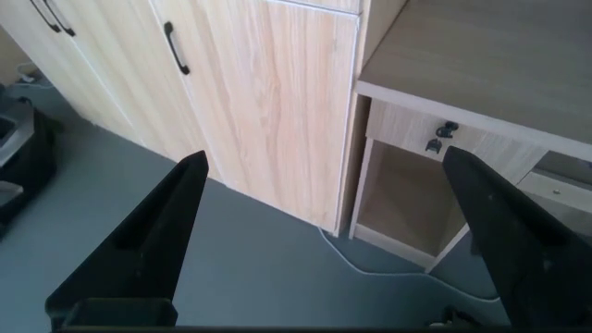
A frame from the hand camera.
Prompt: The point at column 79, row 143 is how far from the camera? No need to be exact.
Response: Approximately 58 inches

Prompt: Quick one: the point at column 19, row 153 nearer the lens than the point at column 108, row 153?
Response: Yes

Prompt: At what distance from the camera does the point at column 44, row 234 appear? No need to be exact.
Response: Approximately 46 inches

Prompt: what depth is the point at column 424, row 154 at
No need to be exact.
Response: Approximately 23 inches

Prompt: Between the point at column 294, row 146 and the point at column 461, row 84, which is nearer the lens?
Response: The point at column 461, row 84

